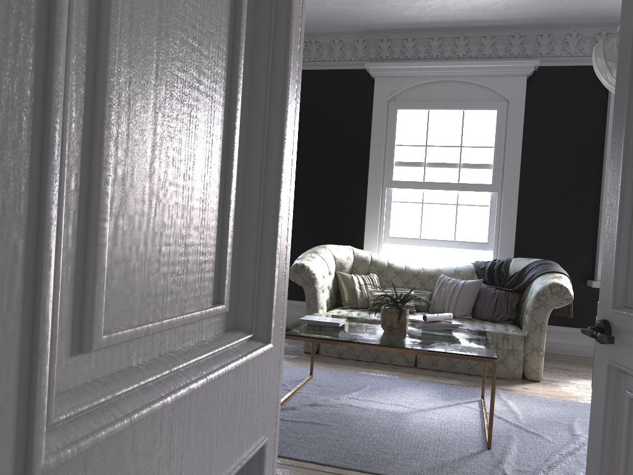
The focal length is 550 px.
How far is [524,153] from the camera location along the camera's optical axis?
6.72 metres

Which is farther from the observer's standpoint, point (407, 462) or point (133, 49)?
point (407, 462)

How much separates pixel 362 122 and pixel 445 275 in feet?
7.69

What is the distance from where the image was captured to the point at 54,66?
1.30 feet

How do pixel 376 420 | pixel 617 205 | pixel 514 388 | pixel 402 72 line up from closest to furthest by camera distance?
pixel 617 205 → pixel 376 420 → pixel 514 388 → pixel 402 72

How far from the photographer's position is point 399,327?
3.82 m

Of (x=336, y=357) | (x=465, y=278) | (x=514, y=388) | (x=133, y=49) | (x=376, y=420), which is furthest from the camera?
(x=465, y=278)

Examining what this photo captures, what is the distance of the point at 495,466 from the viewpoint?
308cm

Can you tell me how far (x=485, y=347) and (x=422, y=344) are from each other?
1.38 ft

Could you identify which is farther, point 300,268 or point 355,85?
point 355,85

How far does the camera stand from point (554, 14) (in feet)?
20.4

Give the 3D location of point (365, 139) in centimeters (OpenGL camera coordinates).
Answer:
(65, 144, -722)

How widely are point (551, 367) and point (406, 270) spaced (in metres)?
1.86

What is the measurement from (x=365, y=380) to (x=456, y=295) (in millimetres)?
1685

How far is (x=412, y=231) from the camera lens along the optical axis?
7045 mm

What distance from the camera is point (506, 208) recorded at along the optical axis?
6.65 metres

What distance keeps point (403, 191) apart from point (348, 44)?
207 cm

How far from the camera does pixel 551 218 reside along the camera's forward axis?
21.8ft

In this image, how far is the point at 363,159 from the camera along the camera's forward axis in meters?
7.23

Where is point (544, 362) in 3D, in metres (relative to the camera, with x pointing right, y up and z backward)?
(2.51, -1.26, -6.03)

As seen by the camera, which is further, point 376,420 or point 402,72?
point 402,72

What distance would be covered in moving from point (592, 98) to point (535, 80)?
69 cm

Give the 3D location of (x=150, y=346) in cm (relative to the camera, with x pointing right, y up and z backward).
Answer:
(-19, -11, -64)
